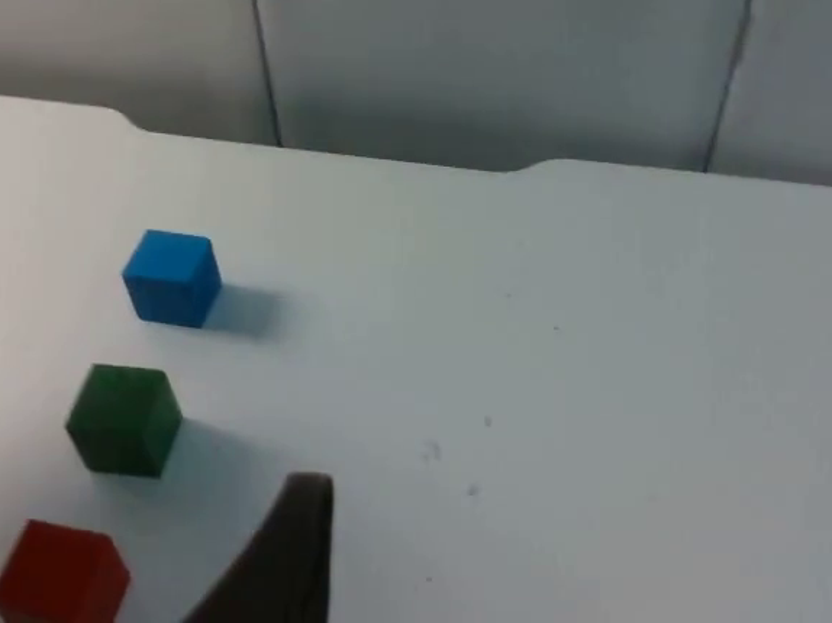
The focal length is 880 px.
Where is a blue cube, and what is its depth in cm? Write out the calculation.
Position in the image: (173, 277)
Edge pixels: (124, 271), (219, 285)
Apparent size = sqrt((219 - 124)^2 + (285 - 271)^2) = 96 px
Real size ≈ 7.1 cm
Distance = focal length * real size / apparent size = 880 * 7.1 / 96 = 65.1 cm
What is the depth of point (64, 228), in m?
0.734
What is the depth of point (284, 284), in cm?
67.9
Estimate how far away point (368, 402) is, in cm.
60.1
